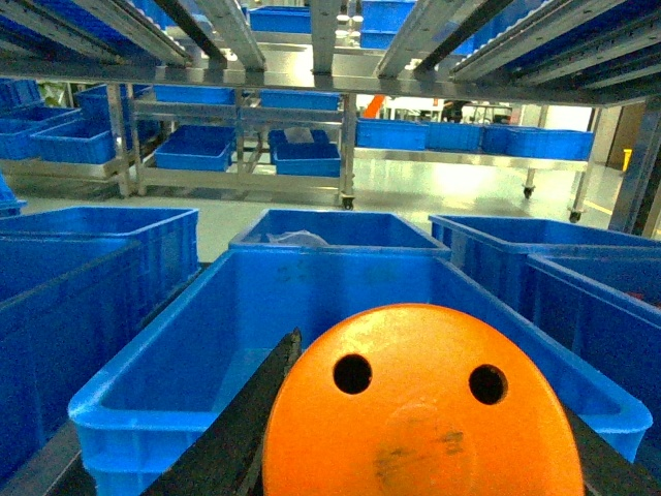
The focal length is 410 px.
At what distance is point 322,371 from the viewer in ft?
0.210

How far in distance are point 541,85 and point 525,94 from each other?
0.050m

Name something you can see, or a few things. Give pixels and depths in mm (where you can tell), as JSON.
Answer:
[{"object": "blue container", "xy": [187, 383]}, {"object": "orange cap", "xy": [418, 414], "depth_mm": 59}]

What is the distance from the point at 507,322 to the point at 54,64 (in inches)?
40.59

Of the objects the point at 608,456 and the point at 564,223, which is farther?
the point at 564,223

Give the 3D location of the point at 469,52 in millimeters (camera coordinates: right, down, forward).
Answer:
(281, -440, 885)

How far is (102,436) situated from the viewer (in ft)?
0.690

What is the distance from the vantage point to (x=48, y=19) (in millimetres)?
665

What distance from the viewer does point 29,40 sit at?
823 millimetres

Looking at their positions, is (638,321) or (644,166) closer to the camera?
(638,321)

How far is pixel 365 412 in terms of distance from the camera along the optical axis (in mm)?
60

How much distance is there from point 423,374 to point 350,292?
57.7 cm

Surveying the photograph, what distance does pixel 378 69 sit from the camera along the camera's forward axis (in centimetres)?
86.4

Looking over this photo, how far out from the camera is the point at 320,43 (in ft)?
2.163

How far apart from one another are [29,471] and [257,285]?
1.088 ft

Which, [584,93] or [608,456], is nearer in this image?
[608,456]

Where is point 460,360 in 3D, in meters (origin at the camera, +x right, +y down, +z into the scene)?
(0.018, 0.016, 0.063)

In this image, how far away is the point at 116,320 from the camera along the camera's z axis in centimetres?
57.9
